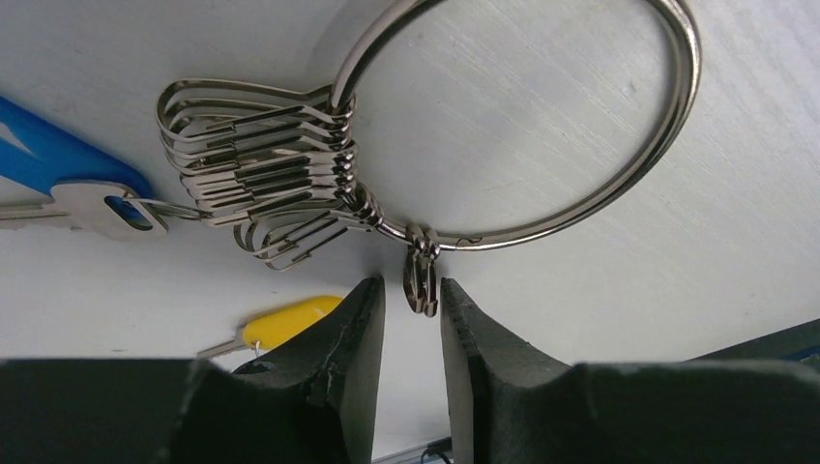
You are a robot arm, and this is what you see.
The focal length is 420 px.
If you reflected this image in a mirror held along its side edge, would the reflection show the silver key @ (x=77, y=210) to the right or left of the yellow-headed key @ (x=272, y=329)? Answer: right
To carry something from the yellow-headed key @ (x=272, y=329) over to the silver key @ (x=77, y=210), which direction in the camera image does the arm travel, right or left? Answer: left
If you slide a sheet of paper down over the printed photo from its top edge, which of the silver key @ (x=77, y=210) or the yellow-headed key @ (x=272, y=329) gets hidden first? Answer: the silver key
If the two were slid sideways, each keeping its distance from the camera, until they overlapped in the picture, which of the silver key @ (x=77, y=210) or the yellow-headed key @ (x=272, y=329) would be on top? Answer: the silver key
If a second camera were placed far out along the first camera's view direction, facing back at it, which object would it see as more distant, the yellow-headed key @ (x=272, y=329) or the silver key @ (x=77, y=210)? Answer: the silver key
